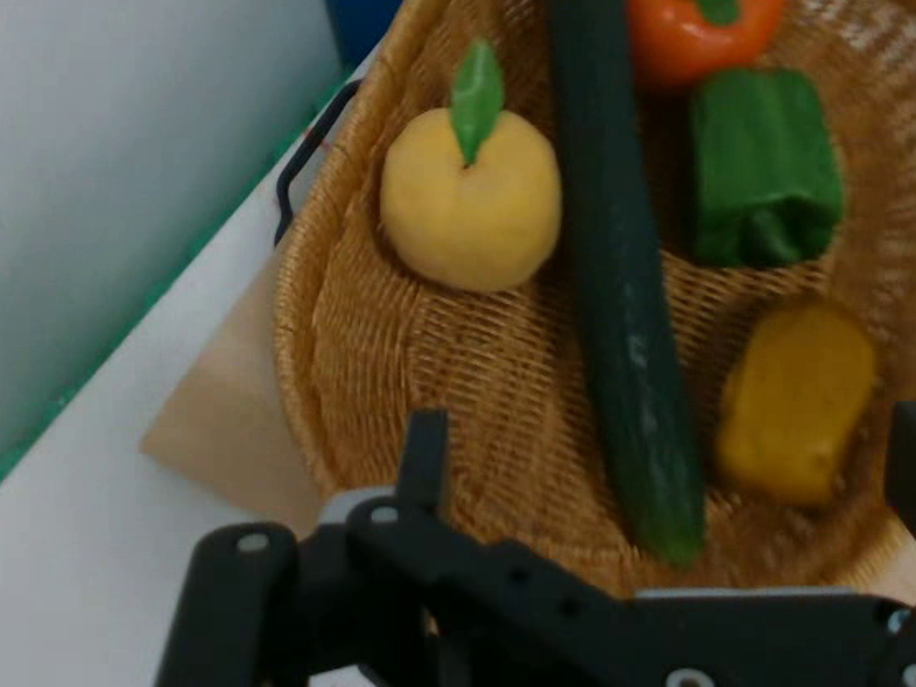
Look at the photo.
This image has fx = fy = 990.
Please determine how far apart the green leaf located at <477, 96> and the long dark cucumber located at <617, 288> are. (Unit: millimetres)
101 millimetres
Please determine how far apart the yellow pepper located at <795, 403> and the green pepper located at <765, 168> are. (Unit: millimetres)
100 millimetres
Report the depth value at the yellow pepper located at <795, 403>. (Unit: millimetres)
387 millimetres
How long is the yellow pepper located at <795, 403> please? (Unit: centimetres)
8.4 centimetres
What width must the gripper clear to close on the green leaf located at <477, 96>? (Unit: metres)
0.022 metres
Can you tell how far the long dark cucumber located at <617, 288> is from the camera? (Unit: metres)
0.399 metres
